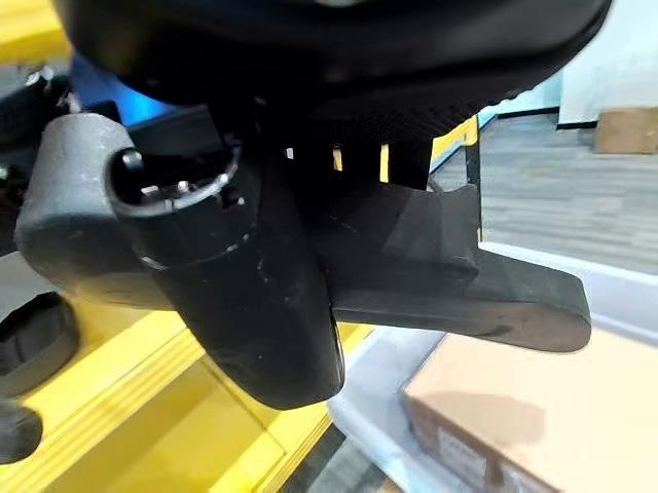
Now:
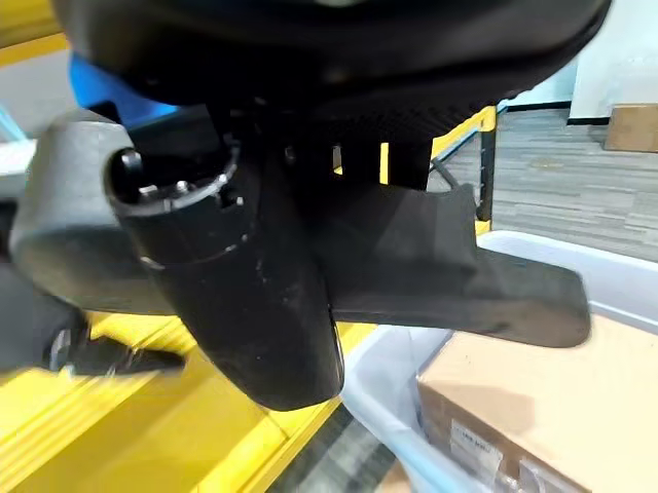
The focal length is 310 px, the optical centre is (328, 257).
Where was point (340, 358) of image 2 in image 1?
on the gripper
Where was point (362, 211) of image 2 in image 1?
on the gripper
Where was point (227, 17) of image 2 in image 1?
on the gripper
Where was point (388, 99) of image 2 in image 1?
on the gripper
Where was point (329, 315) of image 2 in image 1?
on the gripper
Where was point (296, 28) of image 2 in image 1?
on the gripper
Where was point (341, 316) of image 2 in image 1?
on the gripper
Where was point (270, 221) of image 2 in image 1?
on the gripper
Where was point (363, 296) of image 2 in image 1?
on the gripper
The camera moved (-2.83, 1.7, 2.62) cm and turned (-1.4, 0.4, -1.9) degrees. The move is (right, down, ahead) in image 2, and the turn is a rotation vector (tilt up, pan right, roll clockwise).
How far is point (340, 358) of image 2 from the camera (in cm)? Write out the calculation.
Same point in image 1: it moves with the camera, so can't triangulate
Depth by eye ≈ 8.9 cm
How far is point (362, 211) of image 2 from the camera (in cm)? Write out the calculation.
Same point in image 1: it moves with the camera, so can't triangulate
Depth by eye ≈ 8.3 cm
